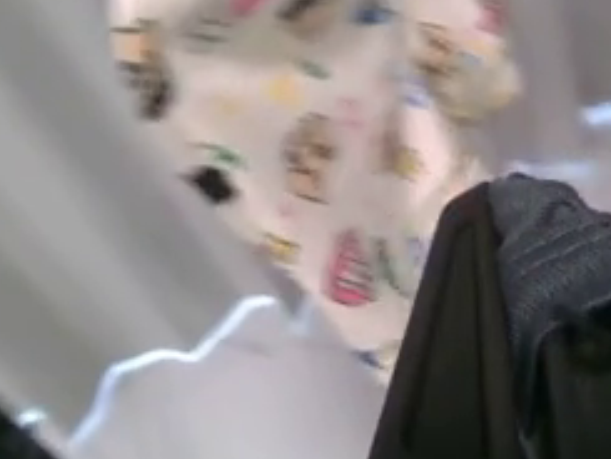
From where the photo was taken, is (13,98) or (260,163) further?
(13,98)

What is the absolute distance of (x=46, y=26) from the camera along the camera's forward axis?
42.49 inches

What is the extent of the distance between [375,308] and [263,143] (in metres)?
0.13

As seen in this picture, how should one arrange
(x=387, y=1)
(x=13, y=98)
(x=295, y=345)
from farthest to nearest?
(x=295, y=345)
(x=13, y=98)
(x=387, y=1)

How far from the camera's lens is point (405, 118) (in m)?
0.59

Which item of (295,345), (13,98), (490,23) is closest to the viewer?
(490,23)

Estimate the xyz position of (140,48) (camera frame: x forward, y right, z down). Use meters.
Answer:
(0.353, -0.066, -0.075)

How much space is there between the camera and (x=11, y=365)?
1318 millimetres

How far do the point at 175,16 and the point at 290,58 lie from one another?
0.10 metres

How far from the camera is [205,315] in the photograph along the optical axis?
1.40 meters

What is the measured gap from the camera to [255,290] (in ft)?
4.64

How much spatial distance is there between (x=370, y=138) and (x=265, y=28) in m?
0.14

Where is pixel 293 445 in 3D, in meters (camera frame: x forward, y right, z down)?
(1.241, -0.013, 0.324)

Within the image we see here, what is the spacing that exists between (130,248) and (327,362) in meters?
0.35

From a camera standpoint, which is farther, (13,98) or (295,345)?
(295,345)

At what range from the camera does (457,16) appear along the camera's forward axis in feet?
2.10

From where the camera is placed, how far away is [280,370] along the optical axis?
134.3 centimetres

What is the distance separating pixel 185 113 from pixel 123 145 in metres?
0.84

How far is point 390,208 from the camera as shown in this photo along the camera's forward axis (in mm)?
560

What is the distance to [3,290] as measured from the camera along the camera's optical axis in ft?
4.12

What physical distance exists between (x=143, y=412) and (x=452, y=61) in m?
0.93

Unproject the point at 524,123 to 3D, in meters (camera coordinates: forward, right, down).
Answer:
(1.367, 0.379, -0.182)

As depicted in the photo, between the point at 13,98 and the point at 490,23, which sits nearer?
the point at 490,23
